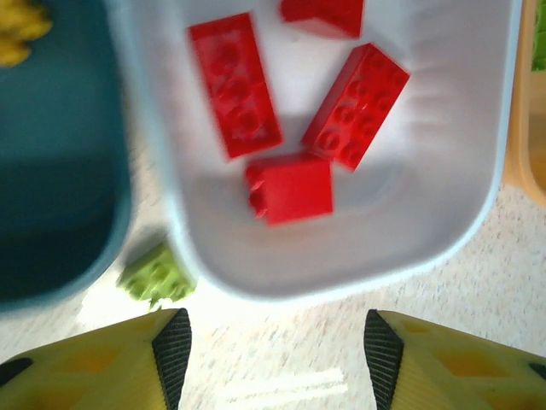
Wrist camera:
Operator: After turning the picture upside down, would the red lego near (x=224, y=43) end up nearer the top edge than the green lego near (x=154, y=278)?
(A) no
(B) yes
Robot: A
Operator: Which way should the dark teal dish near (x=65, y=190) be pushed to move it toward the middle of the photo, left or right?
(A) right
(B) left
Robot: A
